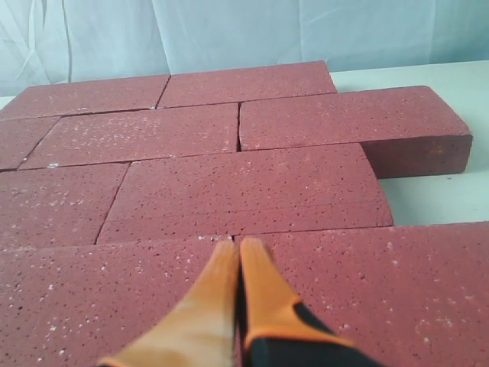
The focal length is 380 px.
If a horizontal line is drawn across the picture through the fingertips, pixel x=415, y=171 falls above it.
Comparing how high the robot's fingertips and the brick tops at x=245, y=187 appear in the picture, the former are lower.
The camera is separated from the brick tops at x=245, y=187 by 13 in.
